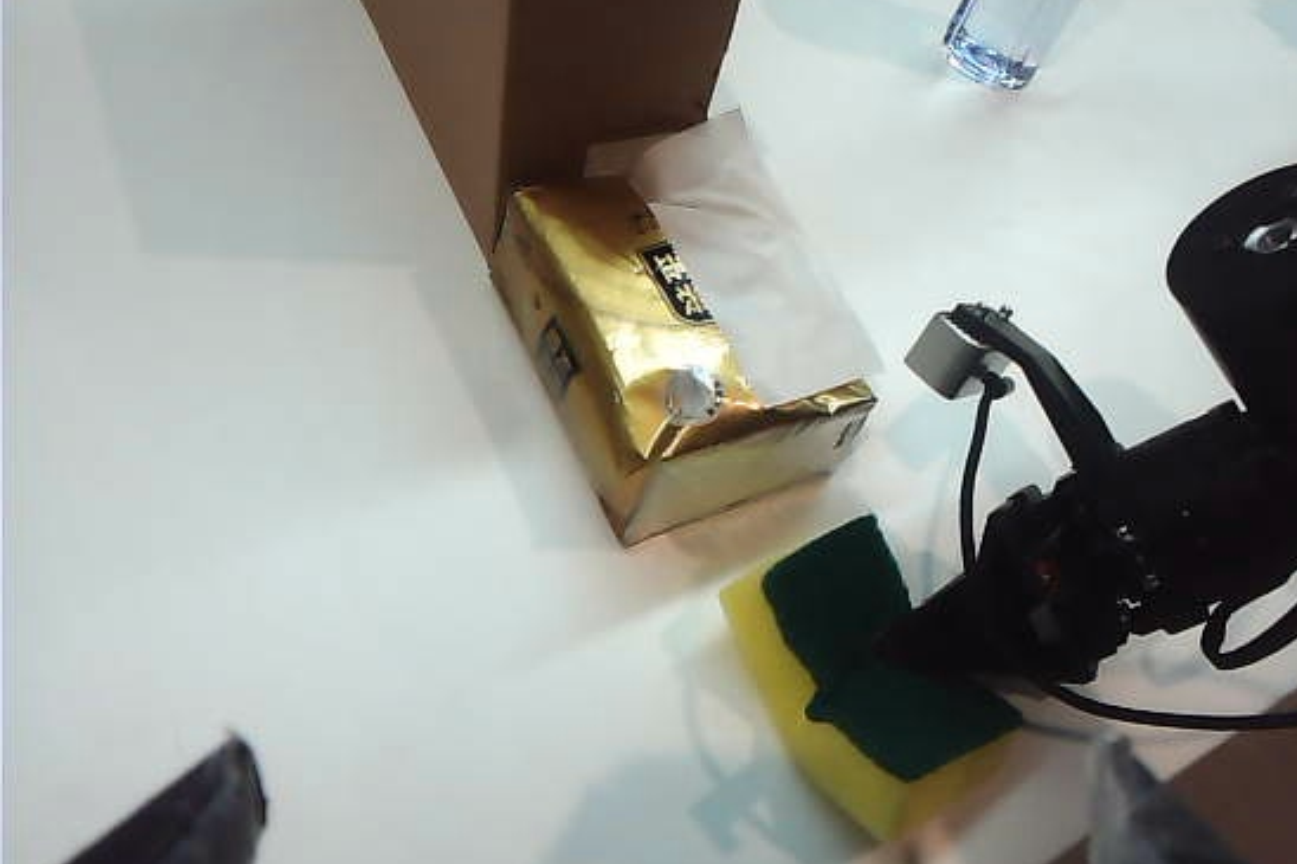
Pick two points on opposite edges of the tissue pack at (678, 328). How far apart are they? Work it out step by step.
Physical span ≈ 13.9 cm
Endpoints: (607, 178), (758, 494)
Span in the image = √((758 - 607)² + (494 - 178)²) = 350 px
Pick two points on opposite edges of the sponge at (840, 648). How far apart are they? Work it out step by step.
Physical span ≈ 10.4 cm
Endpoints: (777, 562), (952, 801)
Span in the image = √((952 - 777)² + (801 - 562)²) = 296 px
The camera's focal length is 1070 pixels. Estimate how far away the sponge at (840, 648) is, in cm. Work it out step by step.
Depth = focal length · physical span / span in the image = 1070 · 10.4 / 296 = 37.6 cm
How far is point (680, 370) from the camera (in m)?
0.382
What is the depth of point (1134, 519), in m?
0.334
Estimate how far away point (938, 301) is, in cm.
53.2
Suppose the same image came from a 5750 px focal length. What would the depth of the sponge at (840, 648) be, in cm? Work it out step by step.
Depth = focal length · physical span / span in the image = 5750 · 10.4 / 296 = 202.0 cm
